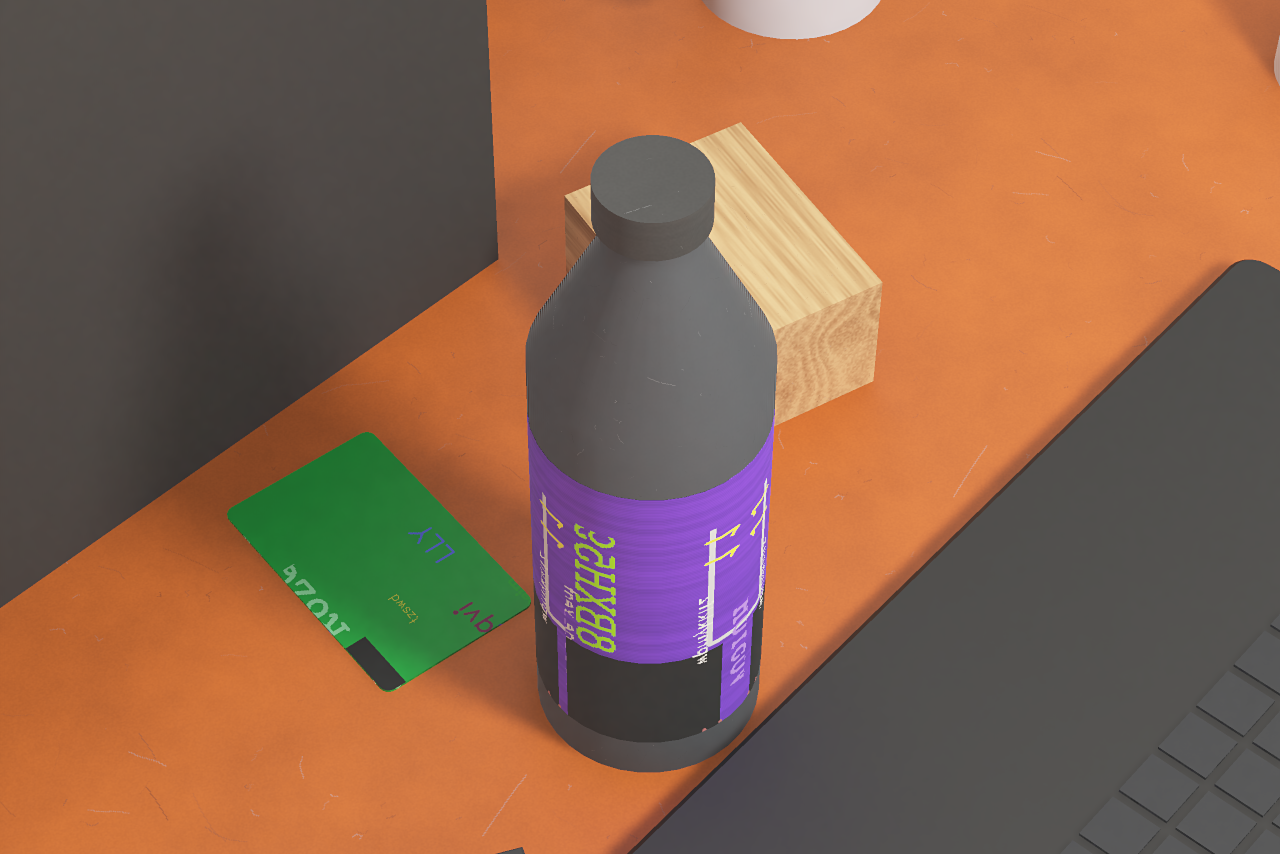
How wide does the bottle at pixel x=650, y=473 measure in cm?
6.3 cm

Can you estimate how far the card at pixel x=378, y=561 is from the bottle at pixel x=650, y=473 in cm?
17.2 cm

